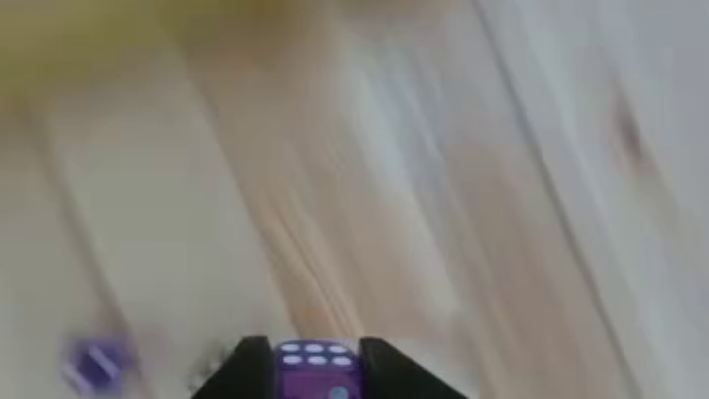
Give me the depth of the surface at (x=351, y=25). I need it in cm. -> 18.2 centimeters
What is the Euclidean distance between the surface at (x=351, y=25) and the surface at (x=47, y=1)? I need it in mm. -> 83 millimeters
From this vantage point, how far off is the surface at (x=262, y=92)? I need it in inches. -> 7.0 inches
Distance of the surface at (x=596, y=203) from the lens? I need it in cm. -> 18.7 centimeters
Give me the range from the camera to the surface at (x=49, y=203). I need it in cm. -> 17.2 centimeters
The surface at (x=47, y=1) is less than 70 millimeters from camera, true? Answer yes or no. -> no
